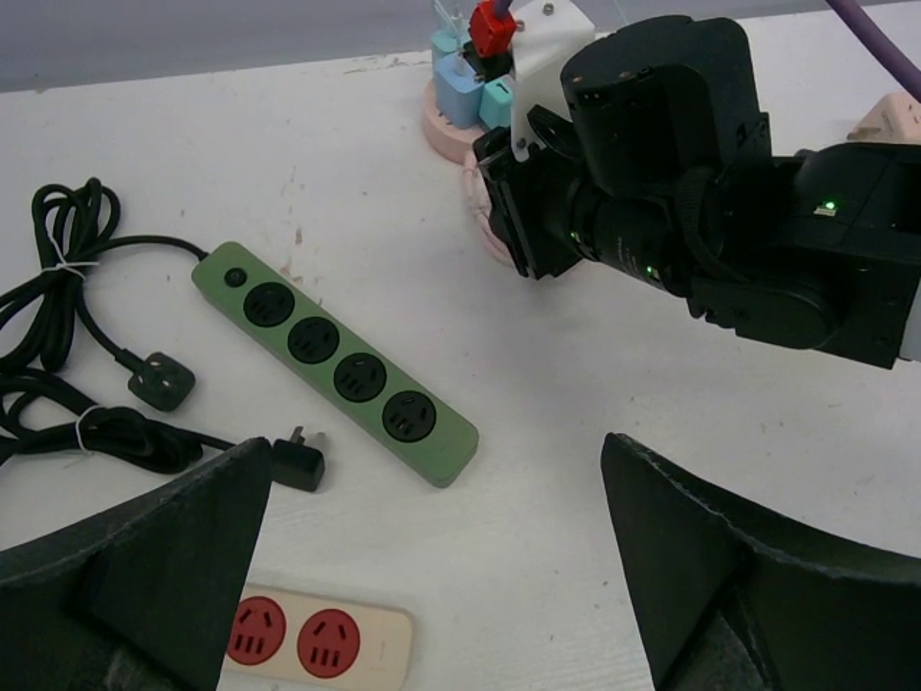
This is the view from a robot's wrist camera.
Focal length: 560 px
For the longest reach from an image edge to the loose black plug @ column 297, row 461, should the arm enter from the right or left edge?
Right

If this image were rotated 180 degrees, which side of the gripper would the loose black plug @ column 297, row 461 be on, left or right?
Right

